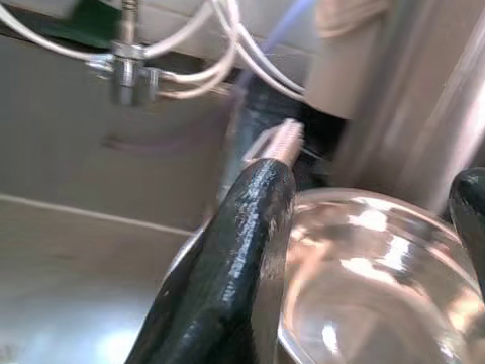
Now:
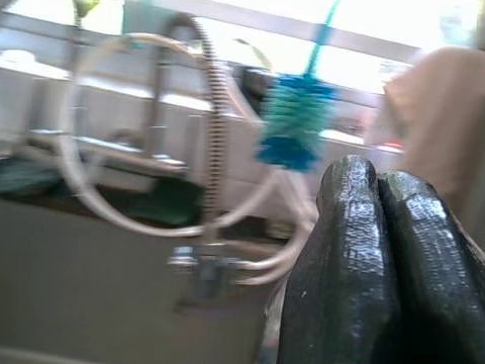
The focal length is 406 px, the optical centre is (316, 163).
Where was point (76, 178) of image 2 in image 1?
out of view
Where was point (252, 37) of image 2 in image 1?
out of view
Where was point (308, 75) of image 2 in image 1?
out of view
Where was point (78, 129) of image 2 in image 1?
out of view
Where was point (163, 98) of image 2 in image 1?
out of view
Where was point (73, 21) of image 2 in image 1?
out of view
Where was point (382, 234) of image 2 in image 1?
on the gripper
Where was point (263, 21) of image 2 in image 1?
out of view
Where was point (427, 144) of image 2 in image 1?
out of view
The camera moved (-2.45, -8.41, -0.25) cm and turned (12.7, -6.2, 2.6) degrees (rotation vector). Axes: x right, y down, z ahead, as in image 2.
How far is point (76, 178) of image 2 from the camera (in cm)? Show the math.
Match in image 1: out of view, so can't triangulate
Depth ≈ 41.1 cm
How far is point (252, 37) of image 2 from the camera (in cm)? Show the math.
Match in image 1: out of view, so can't triangulate
Depth ≈ 50.2 cm
